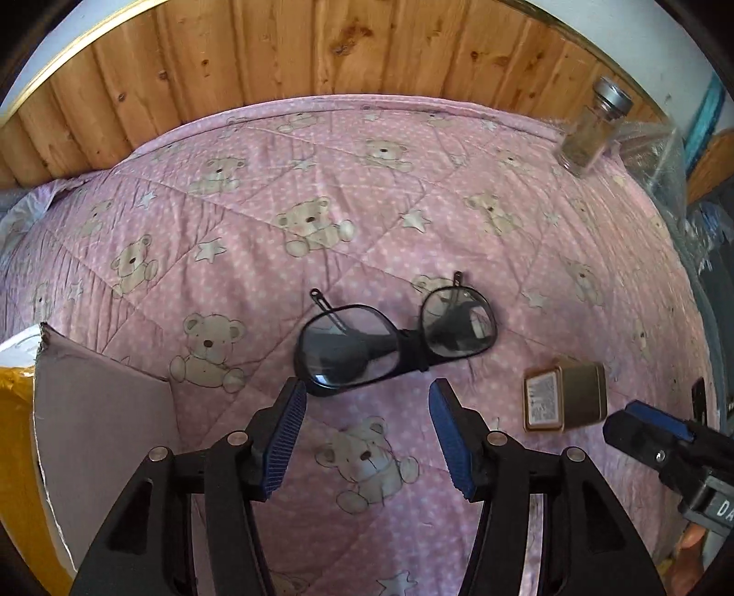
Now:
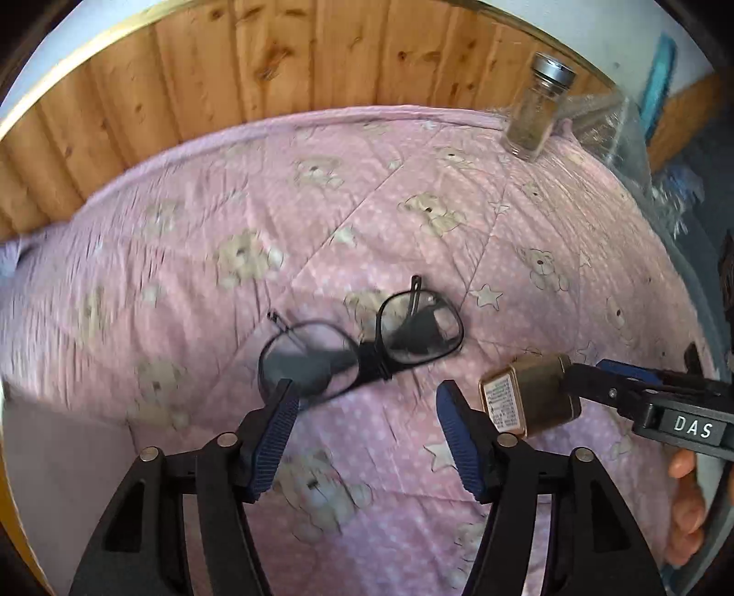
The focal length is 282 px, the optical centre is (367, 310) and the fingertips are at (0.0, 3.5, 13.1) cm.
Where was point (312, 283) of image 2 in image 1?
[382, 261]
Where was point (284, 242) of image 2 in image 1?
[356, 217]
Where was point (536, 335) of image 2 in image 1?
[573, 342]
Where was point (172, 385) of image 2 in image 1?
[227, 344]
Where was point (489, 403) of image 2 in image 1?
[530, 396]
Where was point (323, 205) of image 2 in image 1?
[394, 187]
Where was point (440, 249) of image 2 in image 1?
[499, 248]
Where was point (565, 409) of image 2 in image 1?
[593, 411]
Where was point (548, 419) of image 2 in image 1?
[575, 418]
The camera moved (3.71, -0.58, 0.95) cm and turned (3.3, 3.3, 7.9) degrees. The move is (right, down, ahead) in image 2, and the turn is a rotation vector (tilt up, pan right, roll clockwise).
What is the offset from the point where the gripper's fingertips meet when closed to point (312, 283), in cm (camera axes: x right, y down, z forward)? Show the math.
In image 1: (382, 261)
Lens distortion: small
Corrected for the turn = (382, 261) rotated by (-3.3, -3.3, -7.9) degrees = (360, 277)
Shift in x = 360 - 312 = 48 px
Pixels from centre = 360 - 367 = -7 px
Depth = (focal length × move right - pixels from centre × move ahead) / shift = (282 × 3.71 - (-7) × 0.95) / 48 = (1046.22 - (-6.65)) / 48 = 1052.87 / 48 = 21.9 cm
Right of the camera = (x - centre x) × depth / focal length = (312 - 367) × 21.9 / 282 = -4.3 cm
Down from the camera = (y - centre y) × depth / focal length = (283 - 310) × 21.9 / 282 = -2.1 cm
From the fingertips = (right, down, depth) - fingertips = (-4.3, -2.1, 21.9) - (0.0, 3.5, 13.1) = (-4.3, -5.6, 8.8) cm
Between the fingers? no
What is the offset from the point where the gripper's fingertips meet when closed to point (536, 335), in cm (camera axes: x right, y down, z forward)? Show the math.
In image 1: (573, 342)
Lens distortion: too large to triangulate
Estimated depth ≈ 20.9 cm
Right of the camera ≈ 14.5 cm
Down from the camera ≈ 2.2 cm
From the fingertips = (right, down, depth) - fingertips = (14.5, 2.2, 20.9) - (0.0, 3.5, 13.1) = (14.5, -1.3, 7.8) cm
Between the fingers? no
